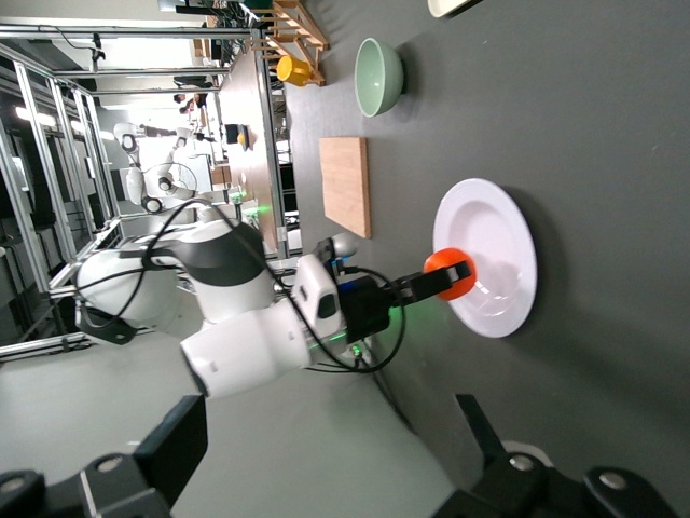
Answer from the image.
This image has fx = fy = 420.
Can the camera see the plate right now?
yep
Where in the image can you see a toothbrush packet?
I can't tell, because I don't see any toothbrush packet.
